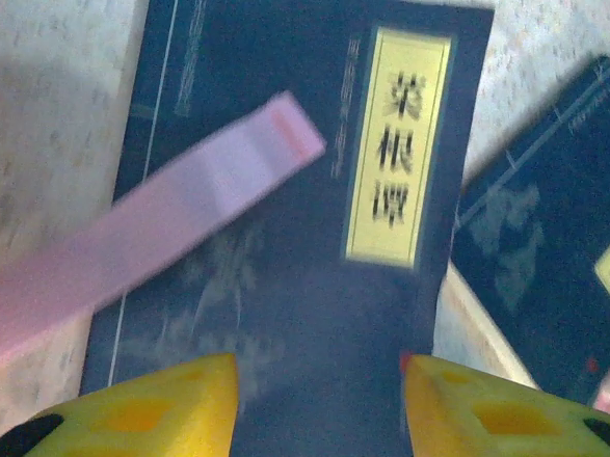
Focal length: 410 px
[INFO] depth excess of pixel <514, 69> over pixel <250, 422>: 8.0cm
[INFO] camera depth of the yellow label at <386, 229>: 16.3cm
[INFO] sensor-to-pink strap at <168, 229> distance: 13.5cm
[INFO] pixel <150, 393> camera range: 7.2cm
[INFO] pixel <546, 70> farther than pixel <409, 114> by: 7.1cm
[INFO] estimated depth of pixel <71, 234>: 13.5cm
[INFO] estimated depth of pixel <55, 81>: 13.9cm
